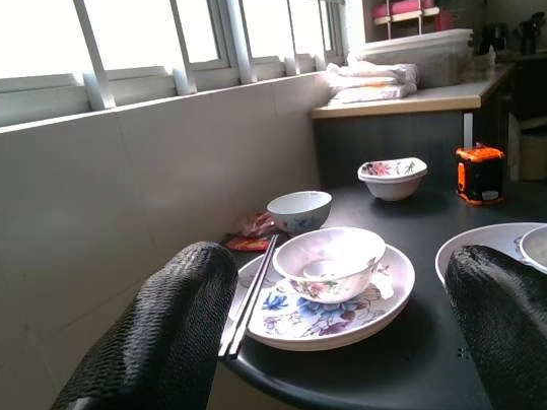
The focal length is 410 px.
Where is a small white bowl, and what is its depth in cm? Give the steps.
Location: (394, 180)
Edges: (365, 182), (423, 176)
Apparent span = √((423 - 365)² + (182 - 176)²) = 58 px
Physical span ≈ 10.6 cm
Depth = focal length · physical span / apparent span = 410 · 10.6 / 58 = 74.9 cm
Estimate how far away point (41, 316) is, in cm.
47.7
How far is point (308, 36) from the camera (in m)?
1.133
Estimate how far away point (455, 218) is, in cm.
68.2
